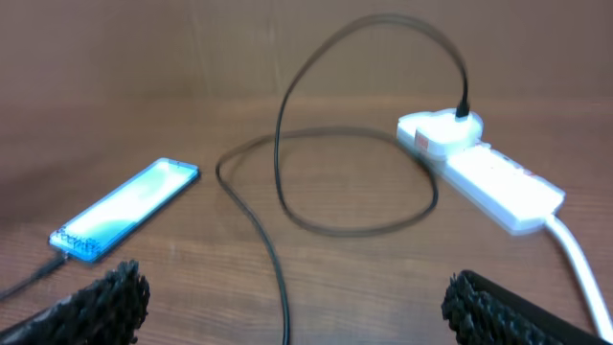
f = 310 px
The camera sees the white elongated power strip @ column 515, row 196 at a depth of 29 cm.
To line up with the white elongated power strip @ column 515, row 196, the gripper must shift right.
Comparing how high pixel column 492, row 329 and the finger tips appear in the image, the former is lower.
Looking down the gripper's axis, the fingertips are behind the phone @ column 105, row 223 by 20 cm.
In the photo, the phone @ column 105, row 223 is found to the left of the gripper.
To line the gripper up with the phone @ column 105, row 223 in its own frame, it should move 21 cm left and 12 cm down.
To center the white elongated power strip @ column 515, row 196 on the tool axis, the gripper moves 20 cm right and 7 cm down.
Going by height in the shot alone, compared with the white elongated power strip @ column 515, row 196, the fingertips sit lower.
